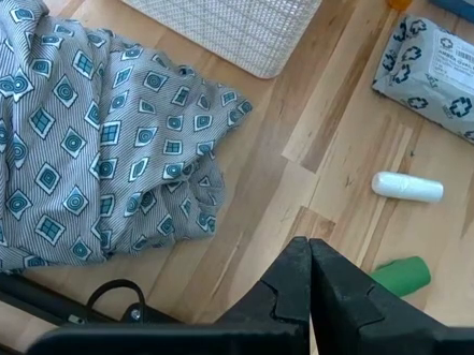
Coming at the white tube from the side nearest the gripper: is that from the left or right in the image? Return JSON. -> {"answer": "left"}
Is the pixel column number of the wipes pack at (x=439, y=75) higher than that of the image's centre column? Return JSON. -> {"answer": "yes"}
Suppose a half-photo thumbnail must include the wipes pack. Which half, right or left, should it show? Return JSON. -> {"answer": "right"}
